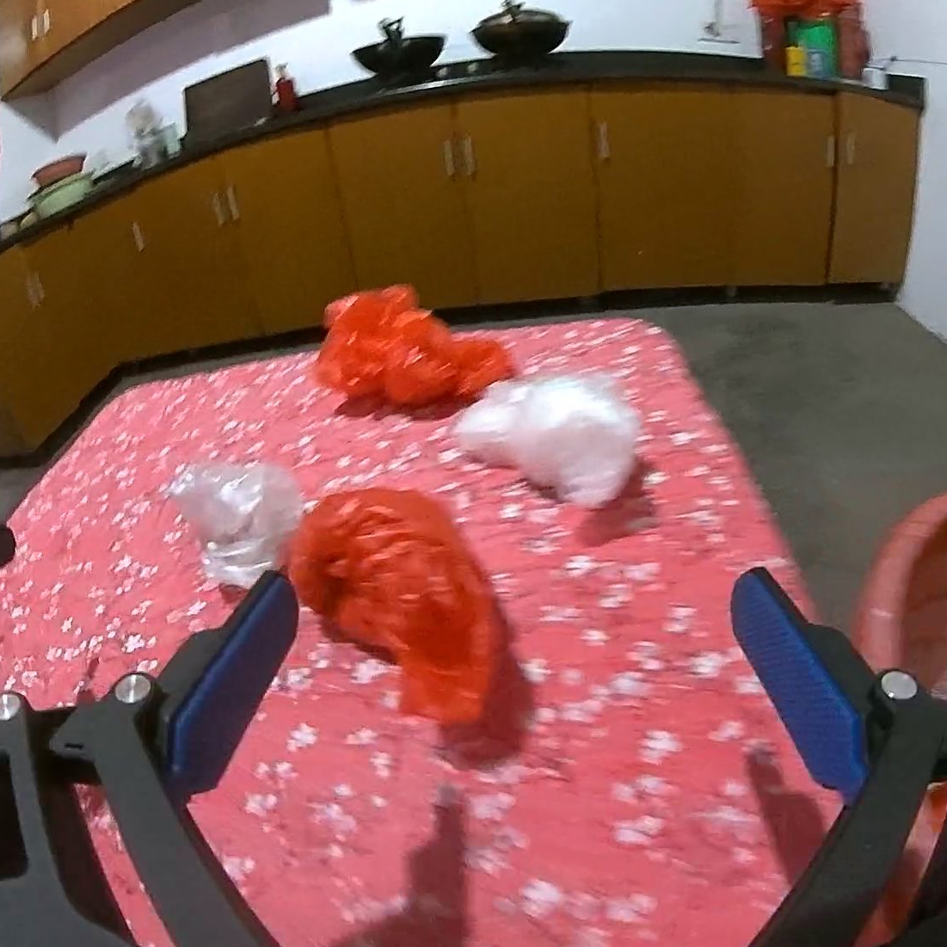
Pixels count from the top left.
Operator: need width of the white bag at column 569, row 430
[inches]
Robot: 2.1 in
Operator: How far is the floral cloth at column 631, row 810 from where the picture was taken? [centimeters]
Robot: 13.4 cm
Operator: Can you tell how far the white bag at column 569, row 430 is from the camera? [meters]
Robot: 0.231 m
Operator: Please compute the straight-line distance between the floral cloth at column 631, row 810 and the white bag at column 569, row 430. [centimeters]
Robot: 15.6 cm
